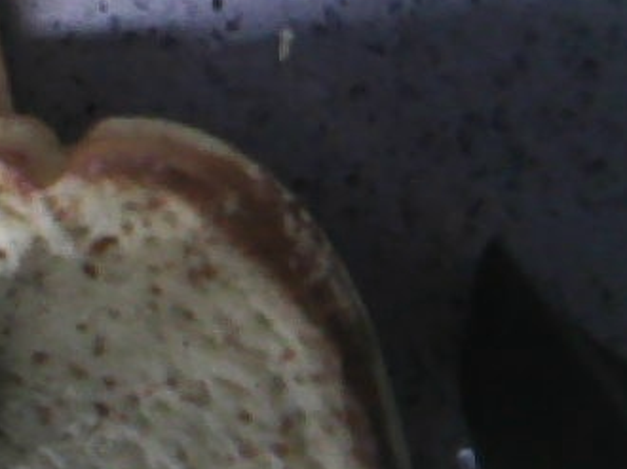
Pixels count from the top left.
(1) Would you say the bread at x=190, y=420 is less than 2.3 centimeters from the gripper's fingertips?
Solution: Yes
